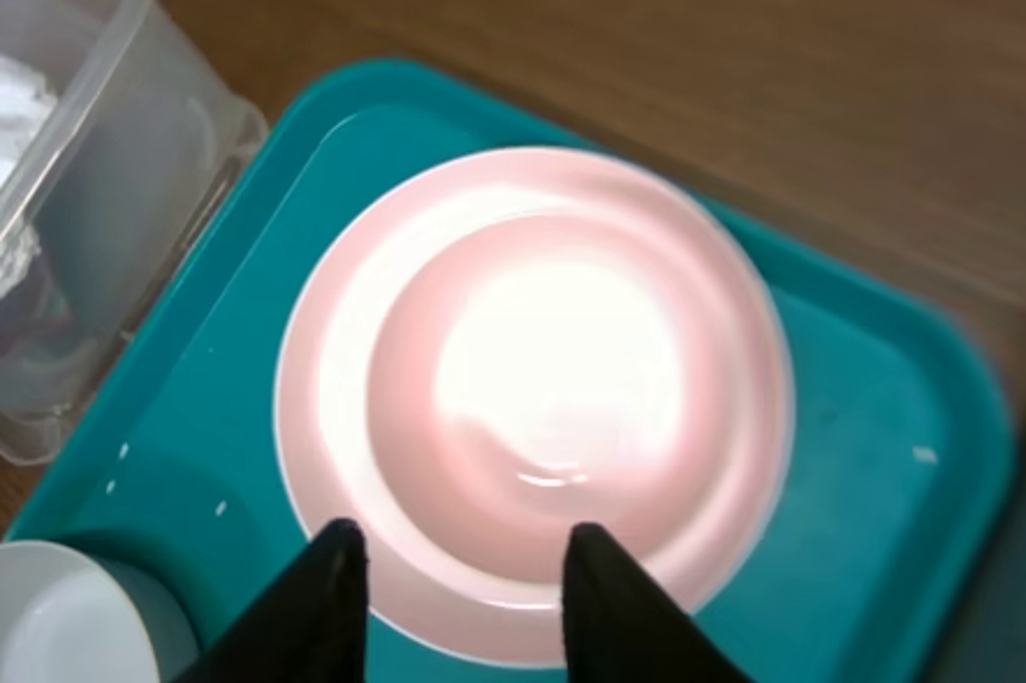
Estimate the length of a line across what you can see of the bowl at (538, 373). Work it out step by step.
Actual size ≈ 19.0 cm
Edge pixels: (290, 498), (772, 305)
Apparent size = √((772 - 290)² + (498 - 305)²) = 519 px
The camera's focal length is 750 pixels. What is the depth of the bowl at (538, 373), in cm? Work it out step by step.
Distance = focal length × actual size / apparent size = 750 × 19.0 / 519 = 27.5 cm
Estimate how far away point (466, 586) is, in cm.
27.7
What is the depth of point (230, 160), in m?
0.349
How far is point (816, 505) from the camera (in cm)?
26.0
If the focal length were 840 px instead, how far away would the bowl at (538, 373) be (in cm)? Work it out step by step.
Distance = focal length × actual size / apparent size = 840 × 19.0 / 519 = 30.8 cm
